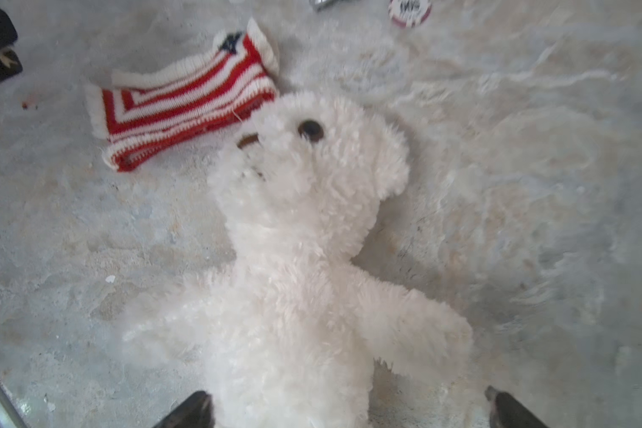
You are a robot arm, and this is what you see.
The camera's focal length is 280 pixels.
Of the two ends of the x-interval covering the teddy bear and the poker chip at pixel x=408, y=9, which, left or right, is set by the teddy bear? Return JSON.
Answer:
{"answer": "left"}
Does dragging the small red-and-white striped knit sweater at pixel x=205, y=93 leftward take it away from the middle of the image? Return JSON.
Answer:
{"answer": "yes"}
If the image were mirrored left to right before planning, on which side, left or right, would the small red-and-white striped knit sweater at pixel x=205, y=93 appear? Return JSON.
Answer:
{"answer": "right"}
If the photo is flipped horizontally, on which side of the teddy bear would the poker chip at pixel x=408, y=9 appear: right or left? Return JSON.
Answer:
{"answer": "left"}
Adding atmospheric haze in post, where far objects fade toward gray, which of the teddy bear or the poker chip at pixel x=408, y=9 would fade more toward gray? Return JSON.
Answer:
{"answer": "the poker chip"}
Dragging both straight at the camera, does the teddy bear reach it before the poker chip at pixel x=408, y=9? Return JSON.
Answer:
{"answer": "yes"}
